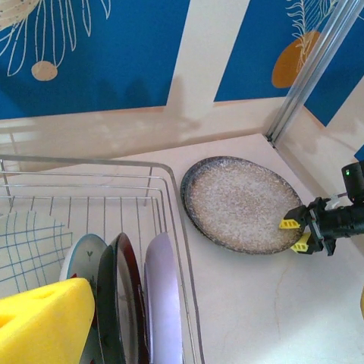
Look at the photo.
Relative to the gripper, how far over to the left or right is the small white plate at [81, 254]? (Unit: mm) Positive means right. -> -160
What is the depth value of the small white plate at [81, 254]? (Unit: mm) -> 332
